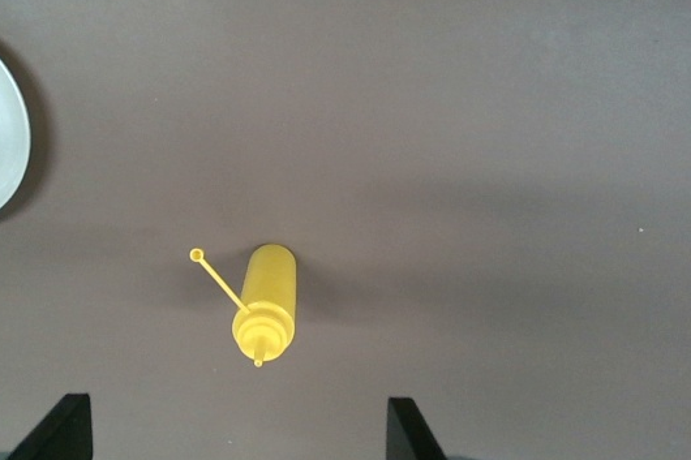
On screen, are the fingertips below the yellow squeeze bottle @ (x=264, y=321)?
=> Yes.
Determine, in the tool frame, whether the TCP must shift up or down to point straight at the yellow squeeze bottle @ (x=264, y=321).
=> Shift down.
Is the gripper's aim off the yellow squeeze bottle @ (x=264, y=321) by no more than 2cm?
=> No
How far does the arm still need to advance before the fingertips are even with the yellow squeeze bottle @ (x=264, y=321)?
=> That'd be 20.6cm.
